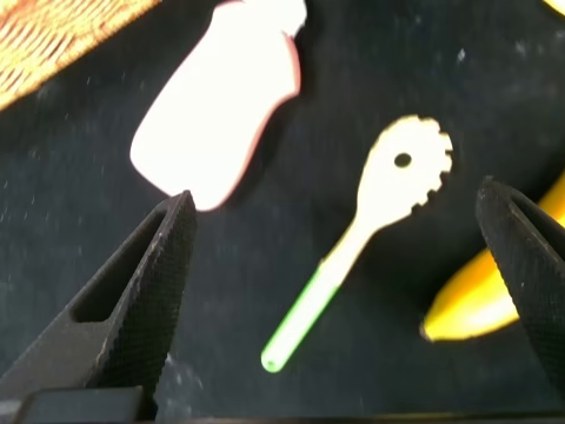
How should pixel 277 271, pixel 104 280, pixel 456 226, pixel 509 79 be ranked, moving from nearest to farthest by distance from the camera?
pixel 104 280, pixel 509 79, pixel 456 226, pixel 277 271

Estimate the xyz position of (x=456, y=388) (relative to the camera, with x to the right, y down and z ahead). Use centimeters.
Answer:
(10.6, 10.7, 22.5)

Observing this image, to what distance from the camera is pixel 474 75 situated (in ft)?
0.595

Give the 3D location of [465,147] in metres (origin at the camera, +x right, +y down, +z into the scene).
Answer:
(0.095, -0.033, 0.191)

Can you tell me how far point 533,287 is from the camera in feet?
0.288

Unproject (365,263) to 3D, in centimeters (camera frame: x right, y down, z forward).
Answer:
(4.8, 2.9, 21.5)

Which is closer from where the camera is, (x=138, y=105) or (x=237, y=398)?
(x=138, y=105)

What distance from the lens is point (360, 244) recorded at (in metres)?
0.206

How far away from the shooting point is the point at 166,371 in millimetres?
257

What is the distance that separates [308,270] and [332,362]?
6.2 centimetres

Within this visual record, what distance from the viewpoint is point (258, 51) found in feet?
0.575

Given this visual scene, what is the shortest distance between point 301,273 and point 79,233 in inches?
5.42

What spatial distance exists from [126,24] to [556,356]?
0.745 ft

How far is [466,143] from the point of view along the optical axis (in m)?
0.190

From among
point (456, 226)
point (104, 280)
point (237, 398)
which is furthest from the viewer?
point (237, 398)

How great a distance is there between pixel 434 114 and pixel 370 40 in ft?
0.162

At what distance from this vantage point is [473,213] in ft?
0.652

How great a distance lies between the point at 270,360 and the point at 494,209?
176 millimetres

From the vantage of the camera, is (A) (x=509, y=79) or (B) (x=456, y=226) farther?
(B) (x=456, y=226)

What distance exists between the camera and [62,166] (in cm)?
22.8

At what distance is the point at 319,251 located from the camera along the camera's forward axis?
218 millimetres

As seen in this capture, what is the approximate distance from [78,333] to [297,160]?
0.490 ft

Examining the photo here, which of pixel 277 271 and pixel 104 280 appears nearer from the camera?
pixel 104 280
